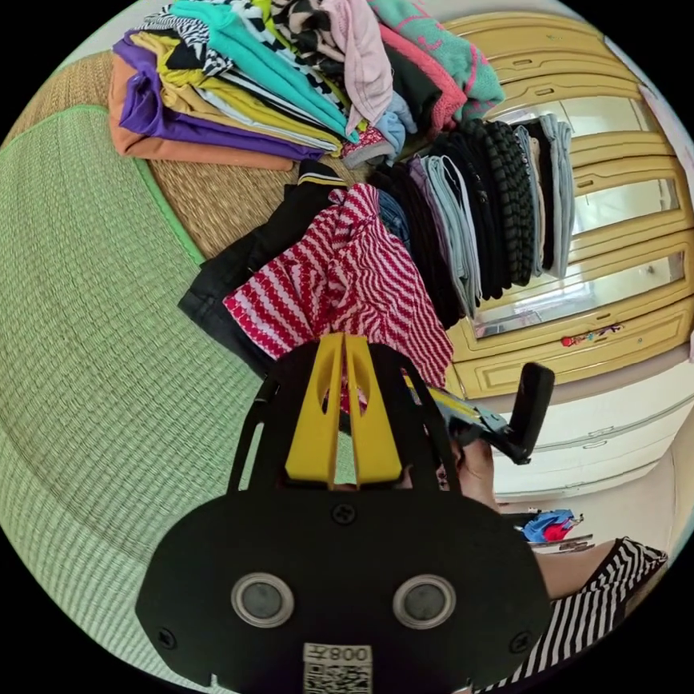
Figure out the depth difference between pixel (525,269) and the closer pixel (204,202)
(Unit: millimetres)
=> 279
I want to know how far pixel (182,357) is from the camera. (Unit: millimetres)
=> 157
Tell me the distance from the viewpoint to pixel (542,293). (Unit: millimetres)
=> 792
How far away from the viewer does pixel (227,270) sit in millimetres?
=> 170
